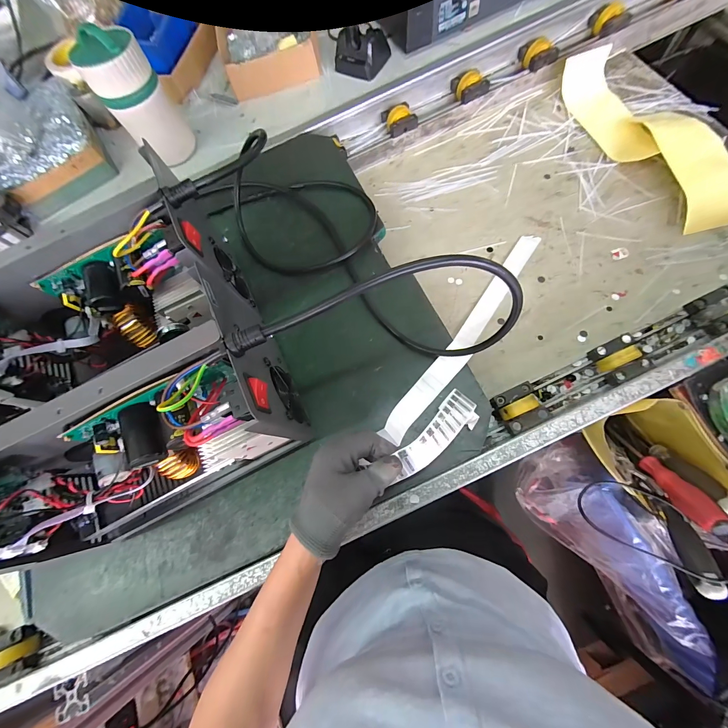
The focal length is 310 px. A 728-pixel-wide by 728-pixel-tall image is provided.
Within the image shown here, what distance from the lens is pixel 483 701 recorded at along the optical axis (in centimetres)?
19.0

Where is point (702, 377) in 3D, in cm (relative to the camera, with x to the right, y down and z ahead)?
(39.7, 1.6, 36.1)

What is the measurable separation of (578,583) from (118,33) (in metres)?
1.621

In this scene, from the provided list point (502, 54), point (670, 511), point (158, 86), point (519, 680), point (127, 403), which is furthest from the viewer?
point (502, 54)

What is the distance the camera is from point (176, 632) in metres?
0.472

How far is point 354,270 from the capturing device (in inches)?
17.68

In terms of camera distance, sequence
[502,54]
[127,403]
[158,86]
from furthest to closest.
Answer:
[502,54]
[158,86]
[127,403]

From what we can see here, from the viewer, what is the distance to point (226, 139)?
595 mm

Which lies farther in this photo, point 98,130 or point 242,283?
point 98,130

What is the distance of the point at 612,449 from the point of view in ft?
1.374

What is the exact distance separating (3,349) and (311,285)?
1.166 feet

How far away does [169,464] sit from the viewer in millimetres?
327

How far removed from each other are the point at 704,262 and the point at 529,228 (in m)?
0.259

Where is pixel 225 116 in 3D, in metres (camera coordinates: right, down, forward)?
(-0.273, -0.489, 0.607)

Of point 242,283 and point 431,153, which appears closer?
point 242,283

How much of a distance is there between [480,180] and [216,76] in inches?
22.66

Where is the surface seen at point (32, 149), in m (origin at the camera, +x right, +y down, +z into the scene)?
(-0.559, -0.362, 0.518)

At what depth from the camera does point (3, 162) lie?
52.1cm

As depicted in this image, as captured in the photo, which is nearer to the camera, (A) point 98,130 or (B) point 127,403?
(B) point 127,403

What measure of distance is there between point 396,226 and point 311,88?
0.327 m

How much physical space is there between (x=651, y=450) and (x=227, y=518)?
57.0cm

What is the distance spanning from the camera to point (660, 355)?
0.413m

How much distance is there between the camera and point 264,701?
276mm
